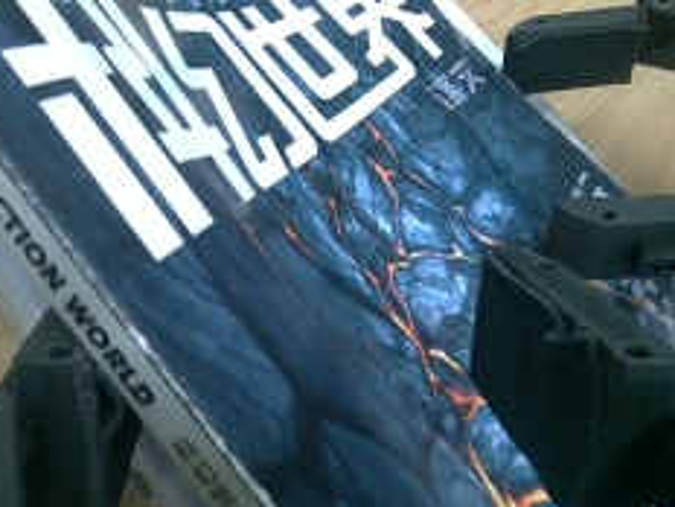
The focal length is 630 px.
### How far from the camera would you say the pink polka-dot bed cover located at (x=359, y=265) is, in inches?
I don't see a pink polka-dot bed cover.

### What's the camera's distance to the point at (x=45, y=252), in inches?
3.1 in.

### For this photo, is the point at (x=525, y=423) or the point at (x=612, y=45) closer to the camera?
The point at (x=525, y=423).

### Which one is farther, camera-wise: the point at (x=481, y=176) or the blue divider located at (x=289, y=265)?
I don't see a blue divider.

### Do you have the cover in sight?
Yes.

